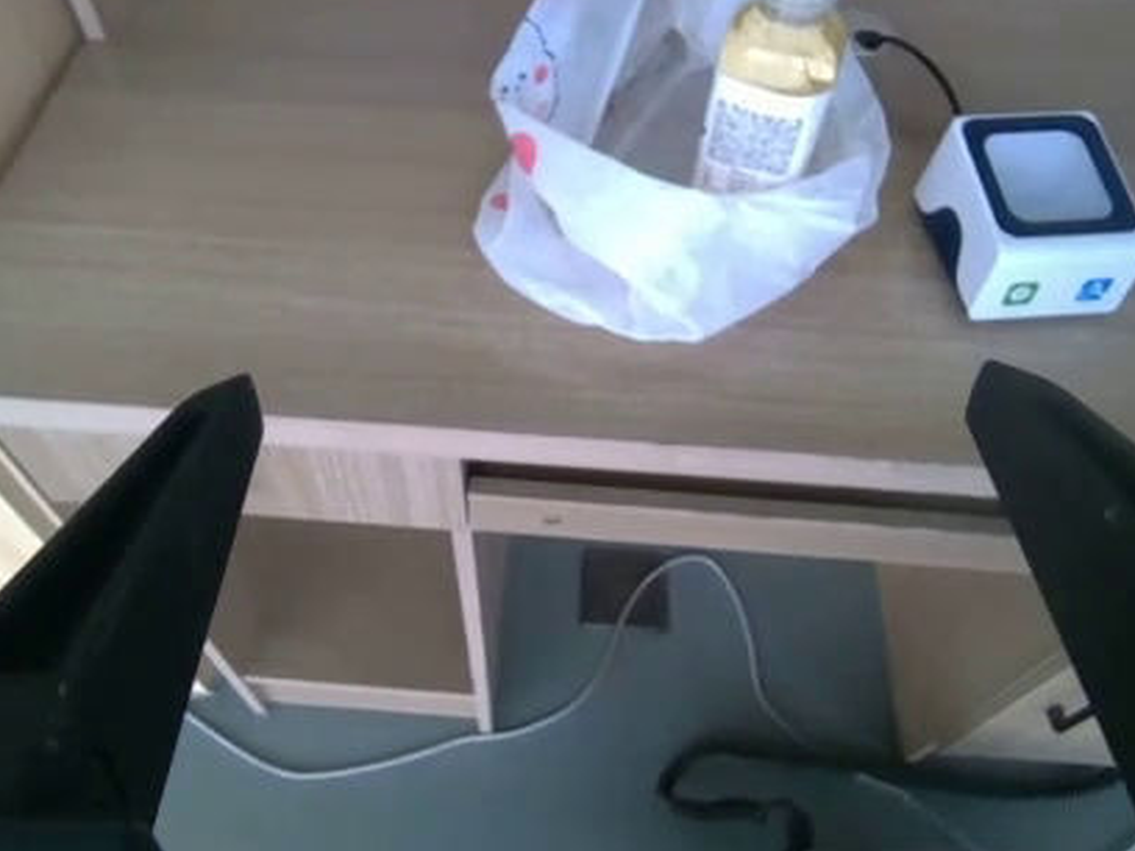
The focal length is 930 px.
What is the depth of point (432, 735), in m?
1.093
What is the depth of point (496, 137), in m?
0.623
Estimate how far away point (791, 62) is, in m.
0.451
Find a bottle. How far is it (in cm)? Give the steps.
Location: (783, 59)
Endpoints: (720, 51), (831, 88)
Span in pixels = sqrt((831 - 720)^2 + (88 - 51)^2) = 117 px
Actual span ≈ 5.8 cm
Depth = focal length * actual span / span in pixels = 930 * 5.8 / 117 = 46.1 cm
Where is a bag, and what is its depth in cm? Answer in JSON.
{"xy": [646, 257], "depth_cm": 47.4}
